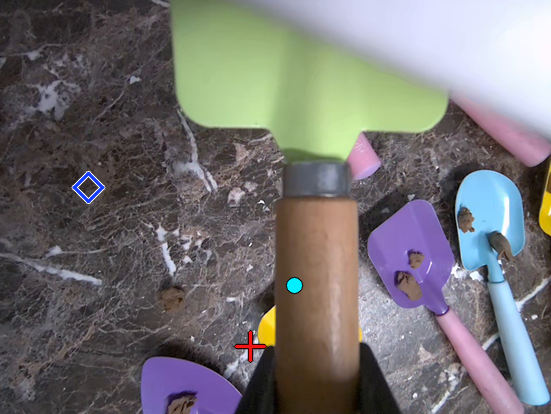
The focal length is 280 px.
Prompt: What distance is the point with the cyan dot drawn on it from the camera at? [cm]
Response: 7.0 centimeters.

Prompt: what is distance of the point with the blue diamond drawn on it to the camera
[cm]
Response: 24.8 centimeters.

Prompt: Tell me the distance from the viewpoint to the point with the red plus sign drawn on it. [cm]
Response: 25.4 centimeters.

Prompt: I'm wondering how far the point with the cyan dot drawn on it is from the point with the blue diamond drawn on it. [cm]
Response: 23.7 centimeters.

